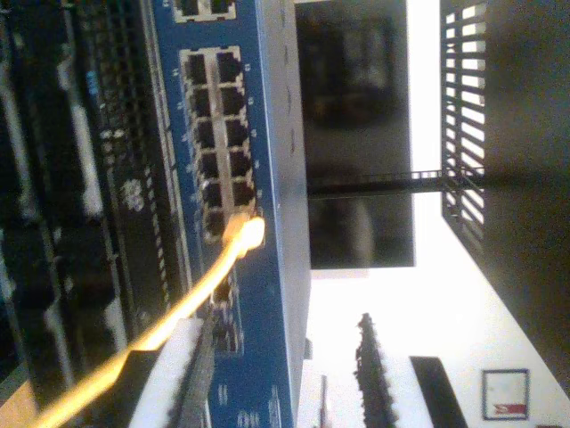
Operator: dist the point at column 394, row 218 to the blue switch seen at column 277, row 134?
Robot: about 2142 mm
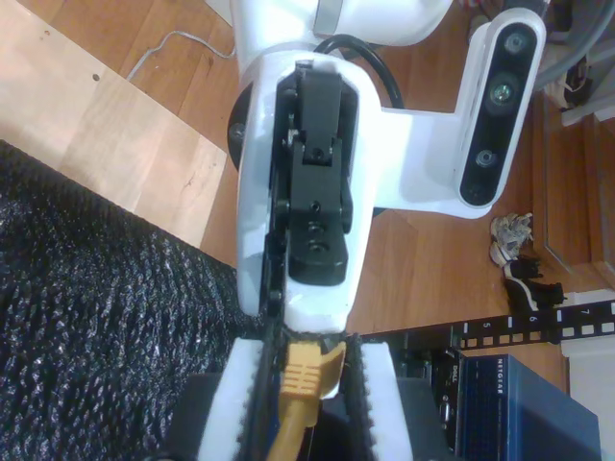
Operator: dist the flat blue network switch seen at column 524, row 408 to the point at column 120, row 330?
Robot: about 355 mm
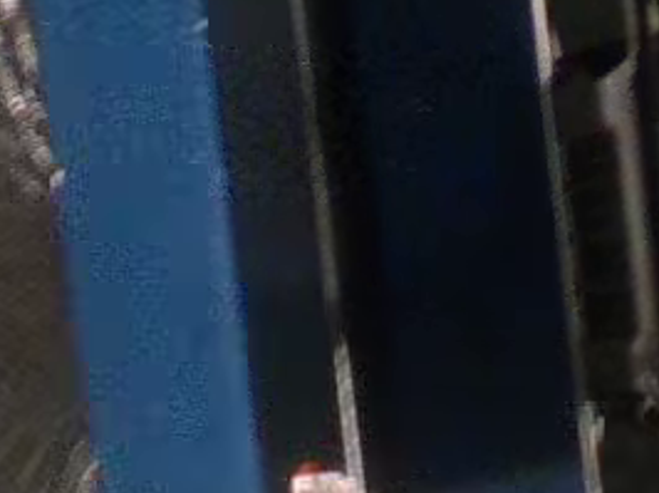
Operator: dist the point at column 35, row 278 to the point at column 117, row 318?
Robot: about 56 mm
